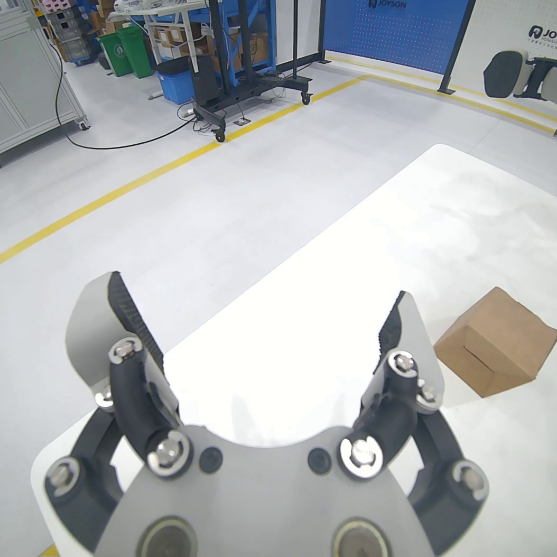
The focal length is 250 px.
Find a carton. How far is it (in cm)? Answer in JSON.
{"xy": [497, 343], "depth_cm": 25.2}
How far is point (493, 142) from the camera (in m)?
1.769
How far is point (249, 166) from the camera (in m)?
1.706
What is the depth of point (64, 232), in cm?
142.1
